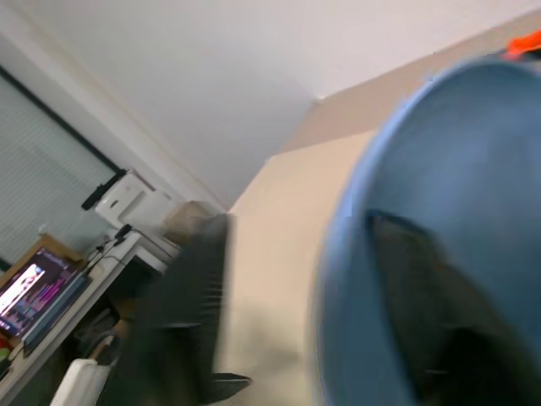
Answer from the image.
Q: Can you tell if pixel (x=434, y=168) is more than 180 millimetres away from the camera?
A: No.
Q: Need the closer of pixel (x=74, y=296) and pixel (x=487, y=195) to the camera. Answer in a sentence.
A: Of pixel (x=487, y=195) and pixel (x=74, y=296), the one nearer the lens is pixel (x=487, y=195).
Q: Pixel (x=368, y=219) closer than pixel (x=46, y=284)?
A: Yes.
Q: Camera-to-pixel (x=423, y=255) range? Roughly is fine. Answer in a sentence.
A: In camera coordinates, pixel (x=423, y=255) has a depth of 76 millimetres.
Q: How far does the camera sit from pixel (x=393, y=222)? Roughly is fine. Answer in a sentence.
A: The z-distance from the camera to pixel (x=393, y=222) is 87 millimetres.
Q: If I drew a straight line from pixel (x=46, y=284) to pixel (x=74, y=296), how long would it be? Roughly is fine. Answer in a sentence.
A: Pixel (x=74, y=296) lies at a distance from pixel (x=46, y=284) of about 155 millimetres.
